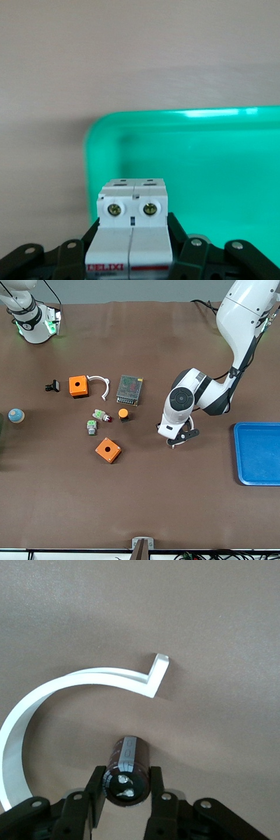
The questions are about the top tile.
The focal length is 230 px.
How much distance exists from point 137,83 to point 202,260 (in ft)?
0.585

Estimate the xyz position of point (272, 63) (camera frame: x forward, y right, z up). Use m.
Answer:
(0.219, 0.133, 0.077)

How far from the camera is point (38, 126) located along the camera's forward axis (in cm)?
24.8

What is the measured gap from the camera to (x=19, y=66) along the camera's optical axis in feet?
0.791

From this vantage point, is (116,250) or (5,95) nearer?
(116,250)

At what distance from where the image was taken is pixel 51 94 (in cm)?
24.2

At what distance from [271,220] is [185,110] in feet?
0.518

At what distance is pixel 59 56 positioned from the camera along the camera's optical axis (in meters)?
0.236

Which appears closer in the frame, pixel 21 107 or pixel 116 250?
pixel 116 250

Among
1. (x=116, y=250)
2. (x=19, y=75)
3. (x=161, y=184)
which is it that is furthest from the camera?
(x=19, y=75)

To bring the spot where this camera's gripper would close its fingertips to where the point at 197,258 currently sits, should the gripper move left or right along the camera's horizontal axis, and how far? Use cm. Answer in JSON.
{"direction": "right", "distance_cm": 2.7}

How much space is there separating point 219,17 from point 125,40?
95mm

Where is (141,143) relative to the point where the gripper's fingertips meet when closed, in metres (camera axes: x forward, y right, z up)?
(0.078, 0.003, 0.056)

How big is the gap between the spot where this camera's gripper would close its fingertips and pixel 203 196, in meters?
0.107

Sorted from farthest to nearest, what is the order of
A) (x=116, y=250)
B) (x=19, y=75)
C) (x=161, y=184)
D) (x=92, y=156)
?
(x=19, y=75) → (x=92, y=156) → (x=161, y=184) → (x=116, y=250)

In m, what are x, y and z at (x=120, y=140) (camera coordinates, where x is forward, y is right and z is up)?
(0.238, -0.020, -0.001)

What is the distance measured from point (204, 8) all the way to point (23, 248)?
0.242 meters

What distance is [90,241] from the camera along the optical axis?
0.394 feet

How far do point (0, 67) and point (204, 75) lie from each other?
0.699ft

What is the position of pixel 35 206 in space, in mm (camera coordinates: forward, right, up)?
(262, -118, -76)

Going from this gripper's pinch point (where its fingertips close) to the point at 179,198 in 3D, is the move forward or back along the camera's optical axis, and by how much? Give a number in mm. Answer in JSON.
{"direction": "forward", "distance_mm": 82}

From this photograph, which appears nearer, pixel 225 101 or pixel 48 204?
pixel 225 101

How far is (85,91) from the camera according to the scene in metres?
0.239

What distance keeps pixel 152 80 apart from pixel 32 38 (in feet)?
0.426

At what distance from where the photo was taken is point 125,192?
129mm

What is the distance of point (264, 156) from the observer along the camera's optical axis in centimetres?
23.2

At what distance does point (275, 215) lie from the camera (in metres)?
0.239
